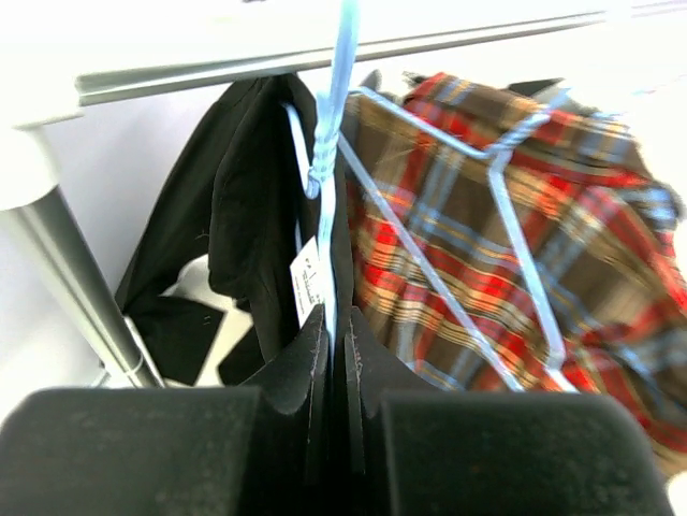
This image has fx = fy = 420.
<question>Work out how far the point at <595, 380> is from the camera's viewpoint.</question>
<answer>37.4 cm</answer>
<question>Does the point at <604, 253> fall at a range of less than 60 cm from the camera?</question>
<answer>yes</answer>
<question>Looking at this photo, would you say the point at <484, 98> is nearer to the camera than the point at <120, 376>?</question>
<answer>no</answer>
<question>depth of the point at <403, 128></question>
<answer>34.6 cm</answer>
